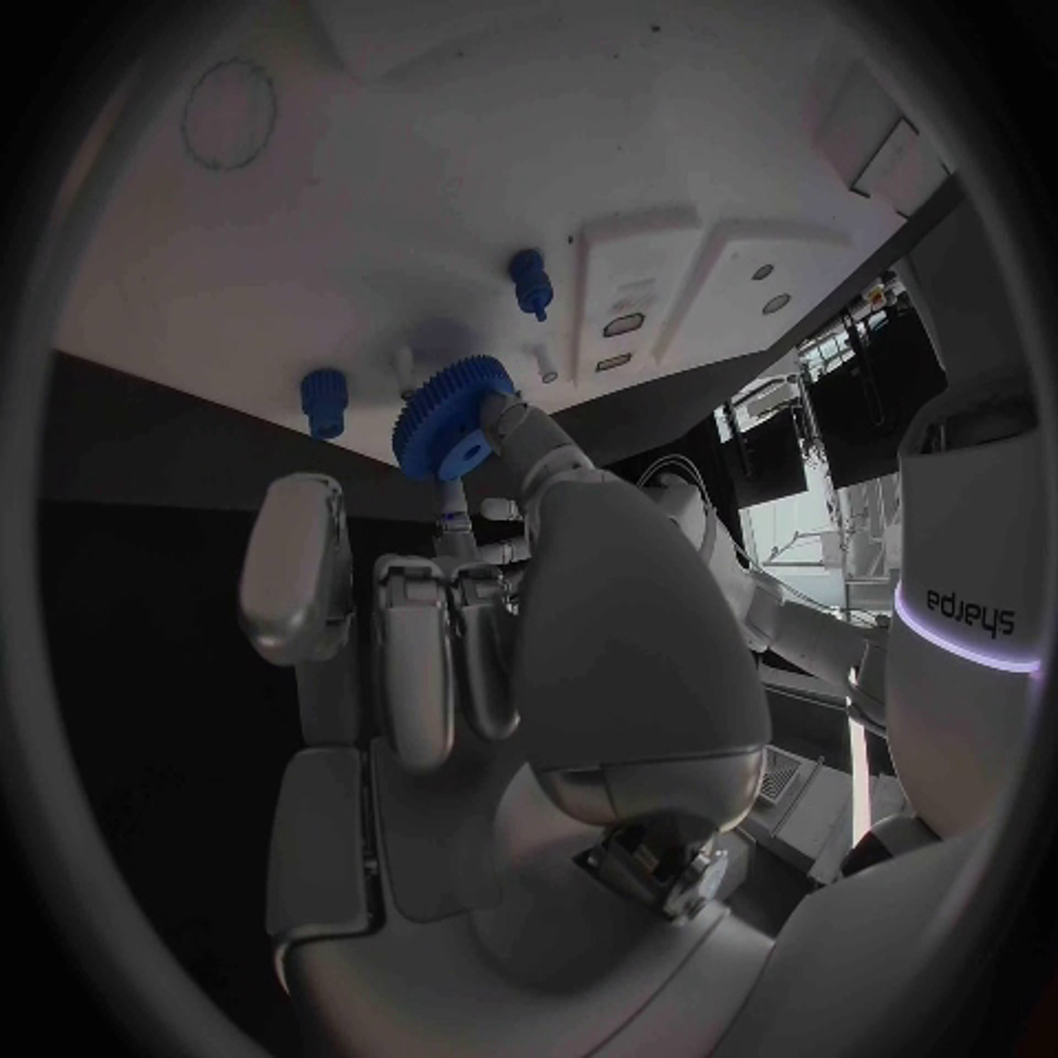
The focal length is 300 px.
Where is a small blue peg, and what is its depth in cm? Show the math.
Position in the image: (322, 400)
Edge pixels: (324, 369), (324, 439)
Apparent span = 439 - 369 = 70 px
Actual span ≈ 2.6 cm
Distance from the camera = focal length × actual span / apparent span = 300 × 2.6 / 70 = 11.1 cm
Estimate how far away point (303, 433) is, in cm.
14.2
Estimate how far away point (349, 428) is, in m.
0.159
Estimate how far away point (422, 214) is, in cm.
6.6
